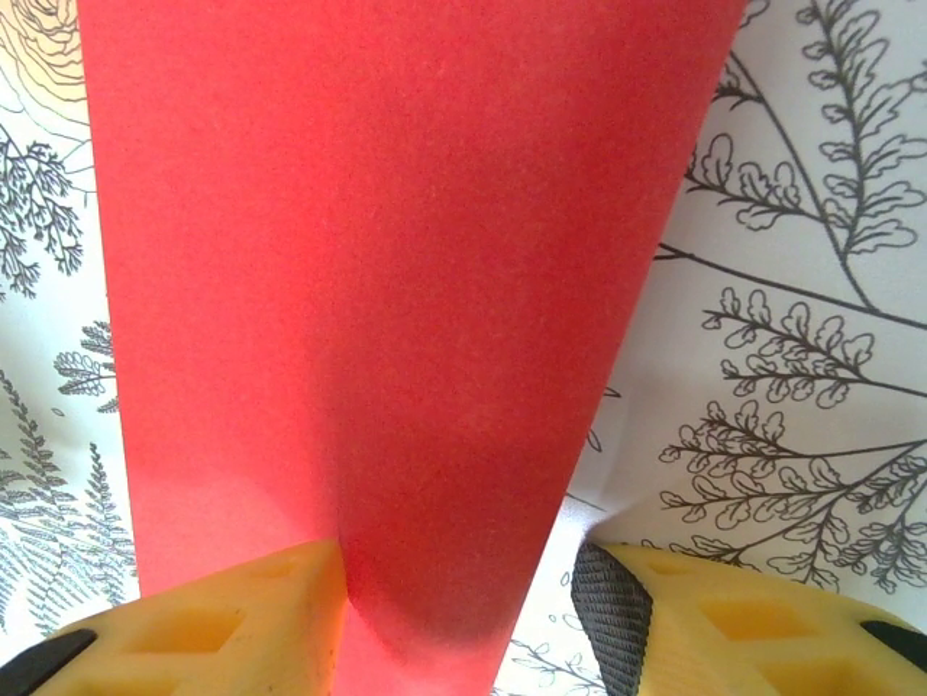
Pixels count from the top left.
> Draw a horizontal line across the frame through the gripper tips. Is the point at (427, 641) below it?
yes
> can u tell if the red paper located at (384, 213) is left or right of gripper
left
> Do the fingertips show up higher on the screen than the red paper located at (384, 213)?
no
